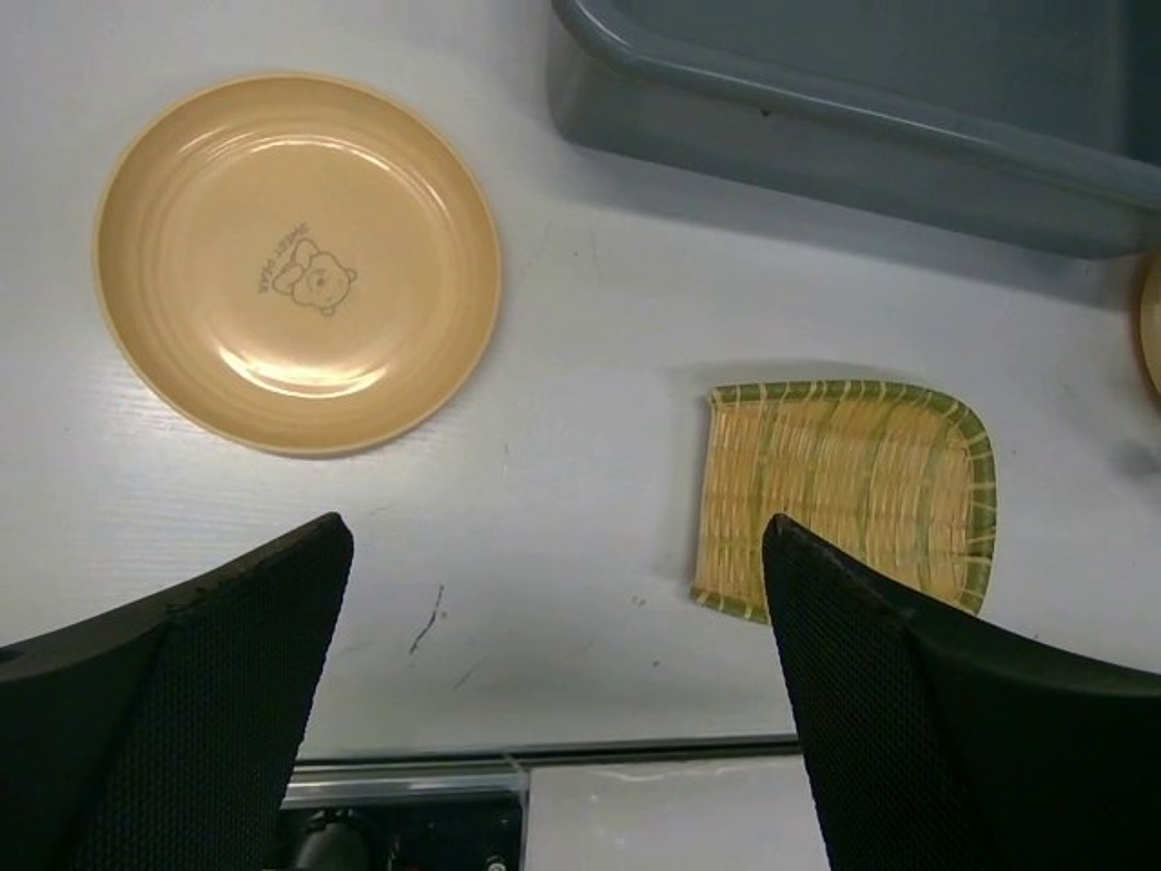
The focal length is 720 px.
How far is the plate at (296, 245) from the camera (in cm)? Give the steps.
Physical size ≈ 19.4 cm
Edge pixels: (239, 439), (356, 88)
Size in pixels = √((356 − 239)² + (439 − 88)²) = 370 px
Distance = focal length × physical size ÷ size in pixels = 720 × 19.4 ÷ 370 = 37.8 cm
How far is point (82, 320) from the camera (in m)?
0.355
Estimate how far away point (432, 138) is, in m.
0.384
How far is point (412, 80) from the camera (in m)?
0.407
